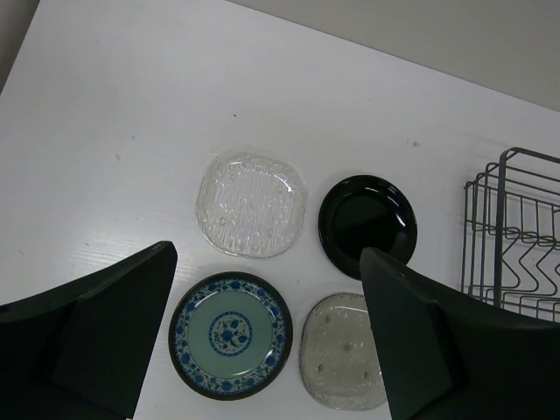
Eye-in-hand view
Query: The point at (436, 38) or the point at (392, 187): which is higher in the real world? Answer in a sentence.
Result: The one that's higher is the point at (436, 38).
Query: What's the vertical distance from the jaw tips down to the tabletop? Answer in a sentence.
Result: The fingertips are 30.6 centimetres off the tabletop.
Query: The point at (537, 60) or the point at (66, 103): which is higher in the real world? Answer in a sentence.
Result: The one that's higher is the point at (537, 60).
